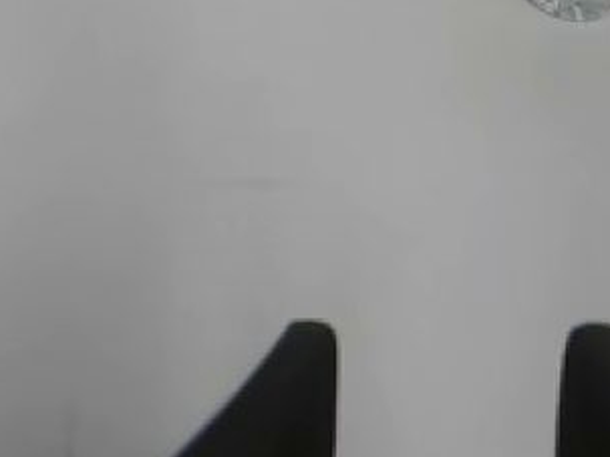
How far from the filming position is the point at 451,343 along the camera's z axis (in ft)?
1.220

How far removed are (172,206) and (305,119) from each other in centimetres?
6.7

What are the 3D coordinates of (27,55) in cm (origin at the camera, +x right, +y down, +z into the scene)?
(-11.7, -7.5, 43.8)

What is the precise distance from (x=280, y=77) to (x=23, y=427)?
0.172 metres

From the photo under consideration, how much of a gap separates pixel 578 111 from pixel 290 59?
0.131m

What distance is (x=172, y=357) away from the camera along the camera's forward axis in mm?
369

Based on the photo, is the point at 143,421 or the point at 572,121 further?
the point at 572,121

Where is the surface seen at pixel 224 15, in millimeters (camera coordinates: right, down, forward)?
(-37, -97, 453)

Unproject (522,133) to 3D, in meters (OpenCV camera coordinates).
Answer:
(0.094, -0.040, 0.422)

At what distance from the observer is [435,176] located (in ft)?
1.346

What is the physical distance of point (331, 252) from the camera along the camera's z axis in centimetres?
39.1

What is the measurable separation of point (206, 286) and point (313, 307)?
4.0cm

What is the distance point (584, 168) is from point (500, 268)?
0.211 ft

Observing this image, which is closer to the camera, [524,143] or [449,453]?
[449,453]

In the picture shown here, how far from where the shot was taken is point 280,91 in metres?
0.431

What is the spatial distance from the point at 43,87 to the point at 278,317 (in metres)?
0.144

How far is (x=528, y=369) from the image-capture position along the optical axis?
36.7cm

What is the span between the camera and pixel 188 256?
38.9cm

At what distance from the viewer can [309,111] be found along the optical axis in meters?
0.426

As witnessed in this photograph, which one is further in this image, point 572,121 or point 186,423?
point 572,121

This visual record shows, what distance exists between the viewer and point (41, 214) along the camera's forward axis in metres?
0.398
